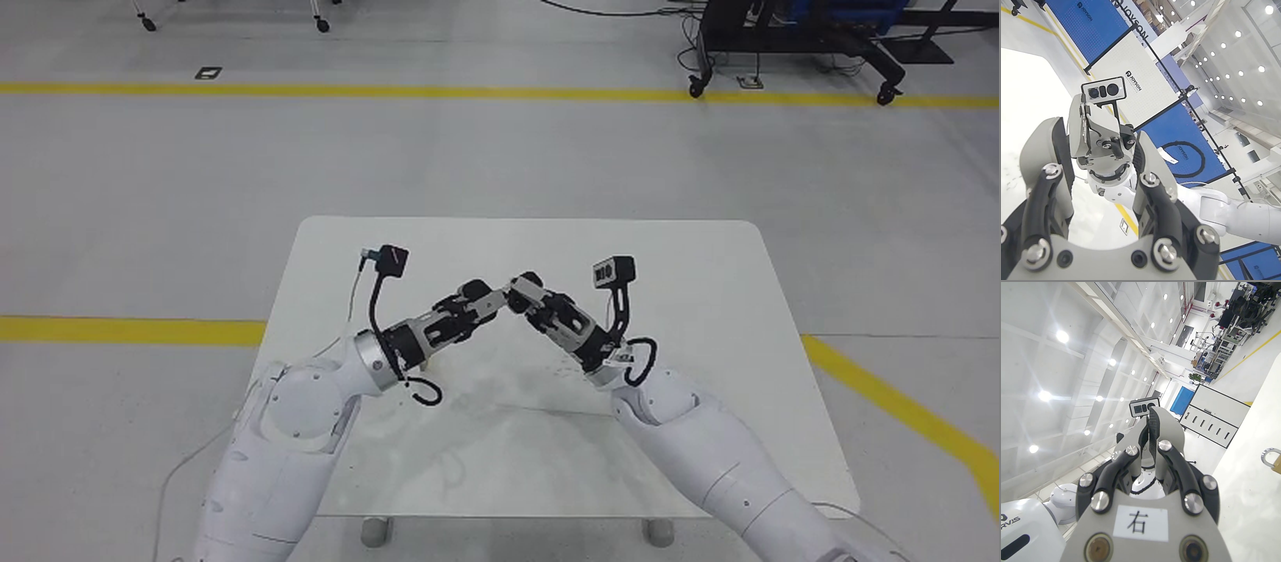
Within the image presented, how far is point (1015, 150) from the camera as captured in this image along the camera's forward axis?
13.26 inches

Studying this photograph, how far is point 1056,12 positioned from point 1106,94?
11.918 feet

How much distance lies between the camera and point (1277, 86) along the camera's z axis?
215.30 inches

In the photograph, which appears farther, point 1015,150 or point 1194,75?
point 1194,75

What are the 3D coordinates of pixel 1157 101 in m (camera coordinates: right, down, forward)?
(0.276, -0.660, 3.166)

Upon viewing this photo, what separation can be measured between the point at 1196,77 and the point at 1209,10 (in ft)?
7.539

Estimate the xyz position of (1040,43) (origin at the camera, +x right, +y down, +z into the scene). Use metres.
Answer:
(-1.339, -1.306, 2.115)

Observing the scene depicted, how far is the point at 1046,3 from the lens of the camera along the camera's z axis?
2767 mm

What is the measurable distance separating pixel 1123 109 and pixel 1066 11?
77.69 inches

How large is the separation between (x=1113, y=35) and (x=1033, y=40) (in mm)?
1354

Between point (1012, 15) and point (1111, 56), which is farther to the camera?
point (1111, 56)

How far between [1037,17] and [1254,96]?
6680mm

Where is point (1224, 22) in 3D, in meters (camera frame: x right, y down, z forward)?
(2.461, -3.445, 5.480)

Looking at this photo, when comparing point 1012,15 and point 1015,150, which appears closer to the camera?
point 1015,150

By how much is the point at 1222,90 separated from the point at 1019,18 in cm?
677.7

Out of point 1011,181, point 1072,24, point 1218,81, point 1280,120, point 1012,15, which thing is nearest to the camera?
point 1011,181

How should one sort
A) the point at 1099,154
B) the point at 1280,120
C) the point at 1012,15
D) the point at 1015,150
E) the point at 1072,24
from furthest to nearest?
the point at 1280,120, the point at 1072,24, the point at 1012,15, the point at 1015,150, the point at 1099,154

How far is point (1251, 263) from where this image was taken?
4.101 metres

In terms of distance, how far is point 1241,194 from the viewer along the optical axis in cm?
351.9

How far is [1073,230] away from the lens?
391 mm

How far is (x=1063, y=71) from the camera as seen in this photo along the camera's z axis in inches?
93.39

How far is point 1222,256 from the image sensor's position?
3.952m

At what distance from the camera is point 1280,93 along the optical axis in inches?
217.96
